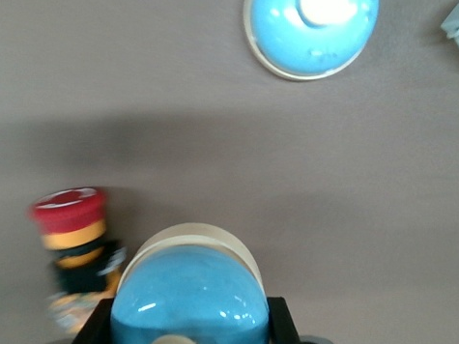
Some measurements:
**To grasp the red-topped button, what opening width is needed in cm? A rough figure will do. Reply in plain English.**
Measured across, the red-topped button comes to 4 cm.

